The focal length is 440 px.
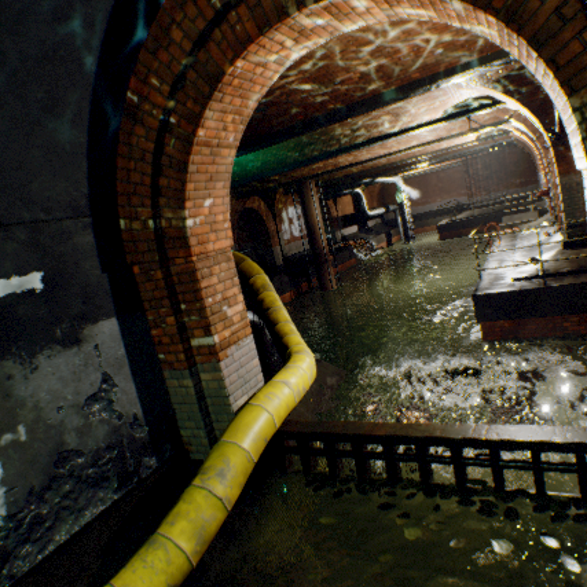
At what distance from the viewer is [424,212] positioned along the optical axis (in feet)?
152

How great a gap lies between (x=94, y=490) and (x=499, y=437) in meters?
3.44

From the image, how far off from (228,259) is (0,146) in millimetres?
2220

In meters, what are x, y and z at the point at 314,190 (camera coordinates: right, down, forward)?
(1.03, -5.15, 22.19)

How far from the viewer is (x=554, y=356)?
10069mm

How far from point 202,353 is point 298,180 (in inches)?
644

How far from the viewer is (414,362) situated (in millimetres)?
21857

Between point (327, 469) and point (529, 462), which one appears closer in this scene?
point (529, 462)

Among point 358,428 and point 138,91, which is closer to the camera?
point 138,91

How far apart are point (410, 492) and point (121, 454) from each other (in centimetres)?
265

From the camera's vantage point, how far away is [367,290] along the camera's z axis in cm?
3359

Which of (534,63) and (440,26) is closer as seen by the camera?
(534,63)

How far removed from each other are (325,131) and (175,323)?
9.11 m

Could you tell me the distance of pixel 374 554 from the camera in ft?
11.8

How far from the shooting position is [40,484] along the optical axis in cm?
338

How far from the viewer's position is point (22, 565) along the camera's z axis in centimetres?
320

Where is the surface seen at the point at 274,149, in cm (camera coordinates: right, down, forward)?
(-56, -414, 1274)

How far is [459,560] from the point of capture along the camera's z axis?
3.35m

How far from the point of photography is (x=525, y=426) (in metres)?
3.60

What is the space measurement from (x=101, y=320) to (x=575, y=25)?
160 inches

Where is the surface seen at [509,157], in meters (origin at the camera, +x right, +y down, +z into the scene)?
(16.07, -10.10, 33.21)

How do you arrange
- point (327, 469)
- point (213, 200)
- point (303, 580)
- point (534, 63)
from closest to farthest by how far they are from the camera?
point (534, 63)
point (303, 580)
point (213, 200)
point (327, 469)

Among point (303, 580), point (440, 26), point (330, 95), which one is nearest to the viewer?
point (303, 580)
